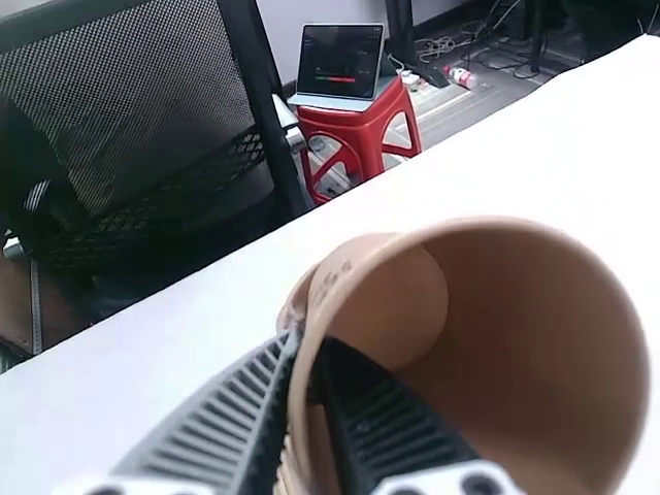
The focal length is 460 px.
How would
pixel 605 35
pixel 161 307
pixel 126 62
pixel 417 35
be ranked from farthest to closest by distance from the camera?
pixel 417 35 > pixel 605 35 > pixel 126 62 > pixel 161 307

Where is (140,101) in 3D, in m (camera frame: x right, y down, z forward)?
(-0.243, -0.186, 0.597)

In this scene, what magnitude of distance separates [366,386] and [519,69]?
84.18 inches

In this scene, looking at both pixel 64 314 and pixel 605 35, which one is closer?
pixel 64 314

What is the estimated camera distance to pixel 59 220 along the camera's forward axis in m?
0.678

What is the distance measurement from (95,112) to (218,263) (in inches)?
11.00

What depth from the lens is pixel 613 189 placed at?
425 millimetres

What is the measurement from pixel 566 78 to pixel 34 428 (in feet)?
2.155

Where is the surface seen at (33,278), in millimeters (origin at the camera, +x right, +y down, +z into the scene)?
(-735, 77, 1154)

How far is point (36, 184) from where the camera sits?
62.7cm

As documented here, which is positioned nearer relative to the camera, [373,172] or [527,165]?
[527,165]

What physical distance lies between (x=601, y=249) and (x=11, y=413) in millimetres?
513

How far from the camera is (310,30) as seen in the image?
1240 mm

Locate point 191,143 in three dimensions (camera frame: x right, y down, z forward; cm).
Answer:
(-20.5, -15.2, 68.4)

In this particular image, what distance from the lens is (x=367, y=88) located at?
3.907 feet

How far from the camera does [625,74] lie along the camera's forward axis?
542 mm

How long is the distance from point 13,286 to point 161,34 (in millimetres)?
820

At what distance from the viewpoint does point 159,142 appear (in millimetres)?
656

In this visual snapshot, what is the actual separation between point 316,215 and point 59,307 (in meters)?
0.952

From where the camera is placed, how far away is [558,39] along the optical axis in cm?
203.5

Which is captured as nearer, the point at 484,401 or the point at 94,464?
the point at 484,401

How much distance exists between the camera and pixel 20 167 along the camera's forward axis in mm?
601

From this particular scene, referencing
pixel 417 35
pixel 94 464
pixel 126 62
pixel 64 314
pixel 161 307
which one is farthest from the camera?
pixel 417 35
